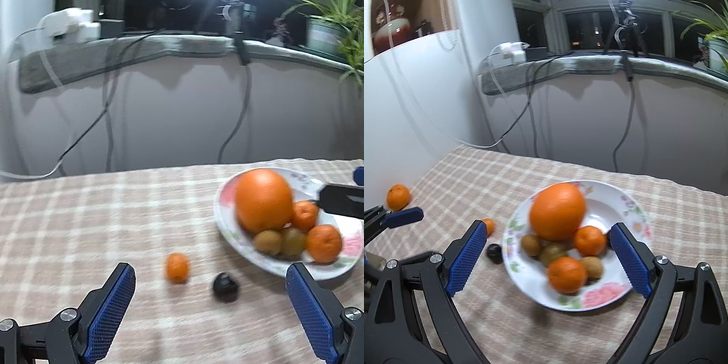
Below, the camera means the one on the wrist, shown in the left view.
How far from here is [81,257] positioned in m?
0.232

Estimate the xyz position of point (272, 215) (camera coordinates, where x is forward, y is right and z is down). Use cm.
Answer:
(21.8, 8.7, 3.2)

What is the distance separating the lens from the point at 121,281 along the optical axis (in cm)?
9.9

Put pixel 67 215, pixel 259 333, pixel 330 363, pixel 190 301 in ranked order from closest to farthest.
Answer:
pixel 330 363
pixel 259 333
pixel 190 301
pixel 67 215

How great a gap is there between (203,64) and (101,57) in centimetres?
19.5

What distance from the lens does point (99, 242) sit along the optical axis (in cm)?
24.8

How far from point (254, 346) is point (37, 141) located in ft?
1.786

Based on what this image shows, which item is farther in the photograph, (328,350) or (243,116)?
(243,116)

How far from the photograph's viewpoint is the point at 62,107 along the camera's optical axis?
0.437 m

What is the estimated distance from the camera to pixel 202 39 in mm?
396

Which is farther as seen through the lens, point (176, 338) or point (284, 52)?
point (284, 52)

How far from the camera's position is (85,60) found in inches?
15.16

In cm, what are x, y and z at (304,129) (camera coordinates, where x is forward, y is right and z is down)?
(53.8, 30.3, -13.9)

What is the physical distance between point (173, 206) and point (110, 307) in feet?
0.715

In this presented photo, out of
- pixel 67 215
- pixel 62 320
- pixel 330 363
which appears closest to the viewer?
pixel 330 363

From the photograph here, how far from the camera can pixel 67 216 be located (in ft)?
0.920

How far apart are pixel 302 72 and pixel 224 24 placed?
20.2cm

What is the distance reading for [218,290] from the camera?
190mm

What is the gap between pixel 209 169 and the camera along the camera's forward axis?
37.3 centimetres

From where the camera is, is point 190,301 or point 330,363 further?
point 190,301

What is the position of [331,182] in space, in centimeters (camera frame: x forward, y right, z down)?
(35.3, 25.4, -0.4)

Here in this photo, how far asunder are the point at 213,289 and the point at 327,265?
0.117m

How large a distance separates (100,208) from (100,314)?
0.231 meters
